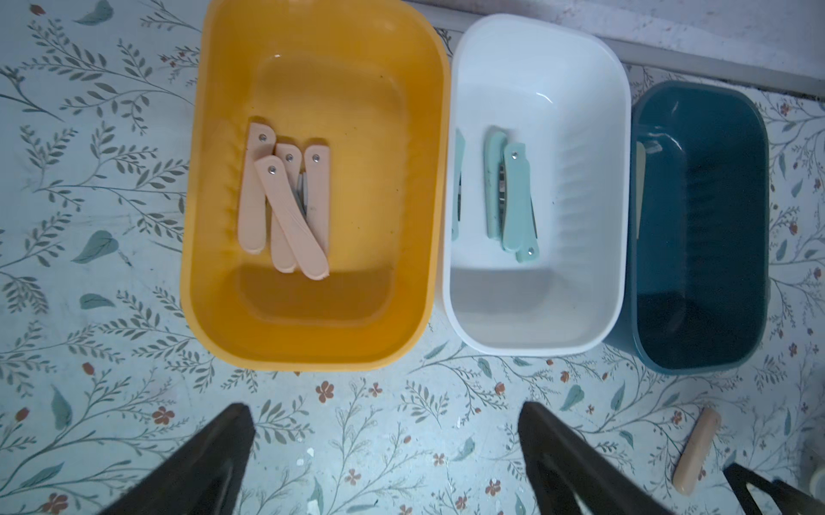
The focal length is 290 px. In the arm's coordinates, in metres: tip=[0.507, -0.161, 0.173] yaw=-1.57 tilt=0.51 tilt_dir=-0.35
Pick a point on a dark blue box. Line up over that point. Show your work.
Dark blue box: pixel (696, 356)
Spot straight below the gripper: (356, 318)
Offset right in the image ≈ 0.324 m
Offset up in the image ≈ -0.039 m
Image right, in the arm's axes = (cos(yaw), sin(yaw)) = (cos(-1.57), sin(-1.57)) = (0.001, -1.000)
Image up, in the arm's axes = (-sin(yaw), cos(yaw)) = (1.000, 0.001)
Move = offset right × image right + offset up × image up = 0.324 × (0.001, -1.000) + (-0.039) × (1.000, 0.001) = (-0.039, -0.324) m
New position = tip + move = (0.507, -0.161) + (-0.039, -0.324) = (0.468, -0.485) m
Length of the move = √((-0.039)² + (-0.324)²) = 0.326 m
Lined up to begin with (within 0.02 m)? 0.326 ≥ 0.02, so no
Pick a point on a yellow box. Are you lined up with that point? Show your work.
Yellow box: pixel (203, 201)
Spot straight below the gripper: (356, 318)
Offset right in the image ≈ -0.099 m
Offset up in the image ≈ 0.084 m
Image right, in the arm's axes = (cos(yaw), sin(yaw)) = (cos(-1.57), sin(-1.57)) = (0.001, -1.000)
Image up, in the arm's axes = (-sin(yaw), cos(yaw)) = (1.000, 0.001)
Move = offset right × image right + offset up × image up = -0.099 × (0.001, -1.000) + 0.084 × (1.000, 0.001) = (0.084, 0.099) m
New position = tip + move = (0.507, -0.161) + (0.084, 0.099) = (0.591, -0.062) m
Length of the move = √(0.084² + 0.099²) = 0.130 m
Lined up (within 0.02 m)? 0.130 ≥ 0.02, so no
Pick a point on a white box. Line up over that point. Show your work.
White box: pixel (536, 347)
Spot straight below the gripper: (356, 318)
Offset right in the image ≈ 0.142 m
Offset up in the image ≈ -0.018 m
Image right, in the arm's axes = (cos(yaw), sin(yaw)) = (cos(-1.57), sin(-1.57)) = (0.001, -1.000)
Image up, in the arm's axes = (-sin(yaw), cos(yaw)) = (1.000, 0.001)
Move = offset right × image right + offset up × image up = 0.142 × (0.001, -1.000) + (-0.018) × (1.000, 0.001) = (-0.018, -0.142) m
New position = tip + move = (0.507, -0.161) + (-0.018, -0.142) = (0.489, -0.303) m
Length of the move = √((-0.018)² + (-0.142)²) = 0.143 m
Lined up to begin with (within 0.02 m)? 0.143 ≥ 0.02, so no
